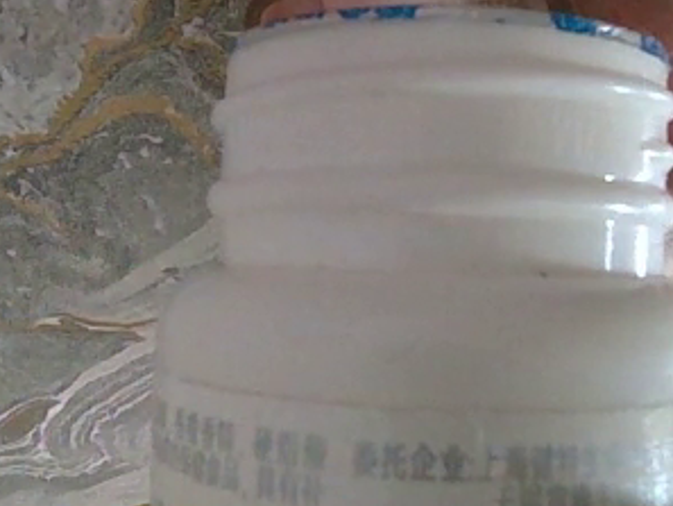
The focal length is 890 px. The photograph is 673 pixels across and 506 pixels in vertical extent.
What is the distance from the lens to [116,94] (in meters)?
0.110

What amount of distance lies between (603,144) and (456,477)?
2.4 cm

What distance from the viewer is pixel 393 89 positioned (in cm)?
5.7

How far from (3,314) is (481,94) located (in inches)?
3.91

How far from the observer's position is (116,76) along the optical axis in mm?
108

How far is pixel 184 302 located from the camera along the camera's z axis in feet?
0.207

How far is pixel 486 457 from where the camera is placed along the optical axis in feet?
0.172

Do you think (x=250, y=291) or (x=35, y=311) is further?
(x=35, y=311)

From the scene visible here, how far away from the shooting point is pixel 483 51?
5.6cm

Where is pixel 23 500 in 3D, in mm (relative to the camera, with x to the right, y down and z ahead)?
(-55, 43, 162)

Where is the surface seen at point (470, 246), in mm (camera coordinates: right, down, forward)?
(8, 0, 56)

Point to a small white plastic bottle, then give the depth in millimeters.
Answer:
(440, 416), 52 millimeters

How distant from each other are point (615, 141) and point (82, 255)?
0.086 meters

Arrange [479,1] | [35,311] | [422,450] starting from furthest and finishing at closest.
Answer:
[35,311], [479,1], [422,450]

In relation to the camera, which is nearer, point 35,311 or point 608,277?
point 608,277

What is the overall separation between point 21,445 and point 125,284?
4.3cm

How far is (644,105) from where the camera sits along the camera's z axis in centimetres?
6.1

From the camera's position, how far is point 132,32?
0.105 m
